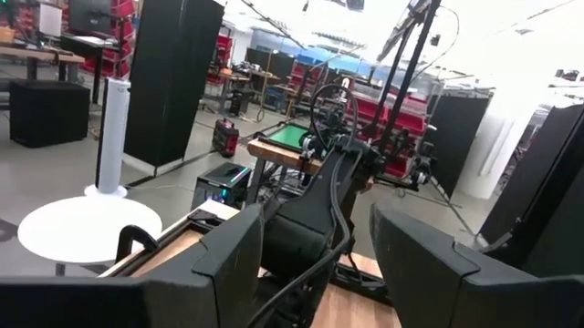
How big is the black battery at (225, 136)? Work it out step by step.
Physical size ≈ 49.6 cm
Opposite edges: (221, 154), (229, 120)
Apparent size = √((229 − 221)² + (154 − 120)²) = 35 px
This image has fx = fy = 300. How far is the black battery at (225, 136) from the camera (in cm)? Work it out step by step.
Depth = focal length × physical size / apparent size = 300 × 49.6 / 35 = 425.1 cm
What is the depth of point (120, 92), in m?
2.136
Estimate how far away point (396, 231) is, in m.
0.084
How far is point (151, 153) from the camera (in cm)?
310.5
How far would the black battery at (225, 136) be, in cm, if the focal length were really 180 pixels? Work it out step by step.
Depth = focal length × physical size / apparent size = 180 × 49.6 / 35 = 255.1 cm
